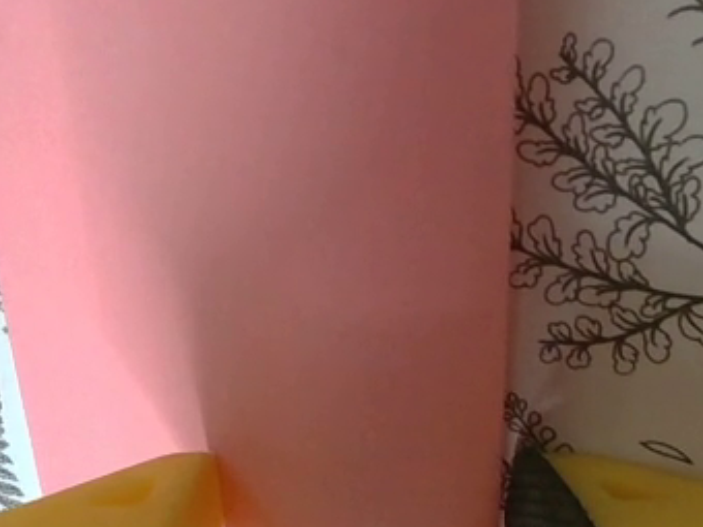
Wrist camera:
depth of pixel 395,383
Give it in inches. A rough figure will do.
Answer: 3 in
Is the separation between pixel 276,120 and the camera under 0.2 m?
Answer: Yes
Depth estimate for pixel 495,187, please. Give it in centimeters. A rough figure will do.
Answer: 8 cm
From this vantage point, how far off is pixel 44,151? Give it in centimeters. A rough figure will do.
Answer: 11 cm
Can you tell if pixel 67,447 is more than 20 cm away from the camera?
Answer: No
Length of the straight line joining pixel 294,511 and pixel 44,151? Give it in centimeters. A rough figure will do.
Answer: 6 cm
